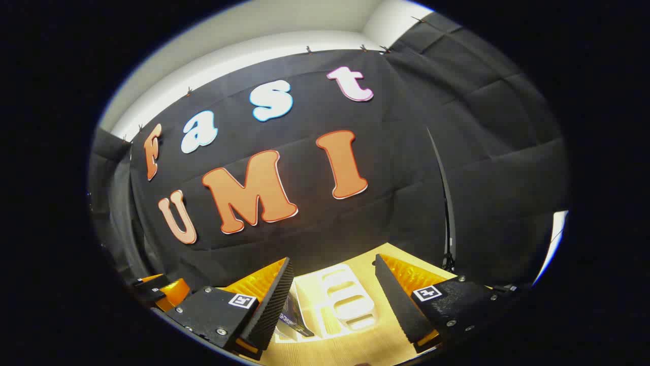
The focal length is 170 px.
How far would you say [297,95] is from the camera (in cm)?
62.6

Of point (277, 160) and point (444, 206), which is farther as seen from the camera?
point (444, 206)

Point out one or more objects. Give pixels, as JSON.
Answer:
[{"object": "dark book", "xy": [291, 318]}]

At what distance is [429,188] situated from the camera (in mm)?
790

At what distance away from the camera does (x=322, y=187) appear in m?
0.67

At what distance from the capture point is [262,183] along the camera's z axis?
620 mm

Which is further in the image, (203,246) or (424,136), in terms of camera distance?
(424,136)

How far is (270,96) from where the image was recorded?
0.61 meters

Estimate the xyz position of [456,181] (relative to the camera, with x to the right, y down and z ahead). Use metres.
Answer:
(0.837, -0.040, 0.794)

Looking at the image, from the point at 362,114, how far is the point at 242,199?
0.69 metres

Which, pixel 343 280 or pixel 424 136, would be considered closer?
pixel 343 280

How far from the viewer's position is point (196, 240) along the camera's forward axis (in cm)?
57.1

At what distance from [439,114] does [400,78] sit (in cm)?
35.5

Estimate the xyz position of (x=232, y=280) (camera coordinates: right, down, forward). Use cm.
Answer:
(-49.3, 56.5, 62.8)

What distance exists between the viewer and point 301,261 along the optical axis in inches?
27.35

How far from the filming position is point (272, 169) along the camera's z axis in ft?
2.05

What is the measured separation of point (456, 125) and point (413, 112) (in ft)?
1.32

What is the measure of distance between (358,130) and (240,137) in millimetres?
518
